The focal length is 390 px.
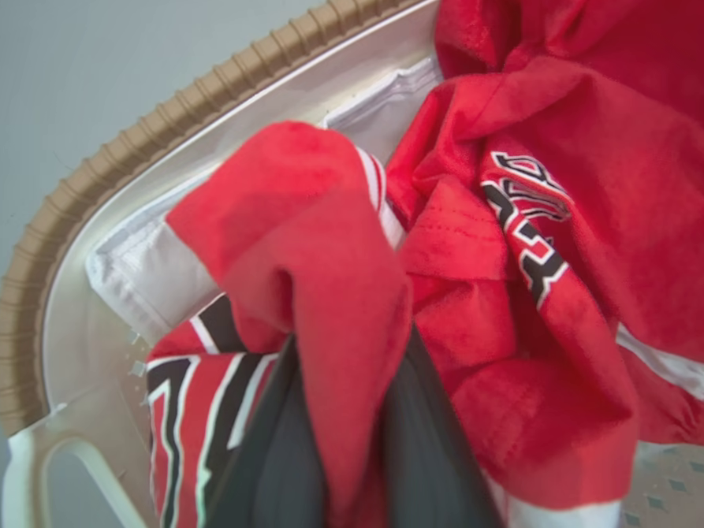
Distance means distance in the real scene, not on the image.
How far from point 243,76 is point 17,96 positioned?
0.250m

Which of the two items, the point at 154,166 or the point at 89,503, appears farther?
the point at 89,503

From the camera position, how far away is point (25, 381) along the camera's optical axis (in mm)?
110

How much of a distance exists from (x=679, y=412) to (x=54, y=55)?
0.415 meters

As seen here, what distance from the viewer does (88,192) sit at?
115 mm

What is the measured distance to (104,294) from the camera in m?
0.133

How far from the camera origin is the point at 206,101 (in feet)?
0.389

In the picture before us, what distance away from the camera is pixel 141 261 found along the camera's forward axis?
0.137 metres

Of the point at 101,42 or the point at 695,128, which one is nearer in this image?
the point at 695,128

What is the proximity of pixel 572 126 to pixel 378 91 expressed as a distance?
0.235 ft

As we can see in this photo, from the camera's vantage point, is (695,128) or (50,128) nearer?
(695,128)

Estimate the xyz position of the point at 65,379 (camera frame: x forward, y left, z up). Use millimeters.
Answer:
(120, 92, -37)

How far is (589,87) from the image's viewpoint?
130mm

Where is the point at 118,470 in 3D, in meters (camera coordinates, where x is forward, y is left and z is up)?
(0.127, 0.078, -0.070)

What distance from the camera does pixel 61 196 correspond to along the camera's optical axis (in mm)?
111

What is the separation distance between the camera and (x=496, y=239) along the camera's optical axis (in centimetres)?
12.7

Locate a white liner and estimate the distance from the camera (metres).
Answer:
[147, 273], 0.141 metres

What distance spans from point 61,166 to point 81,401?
20.6 centimetres
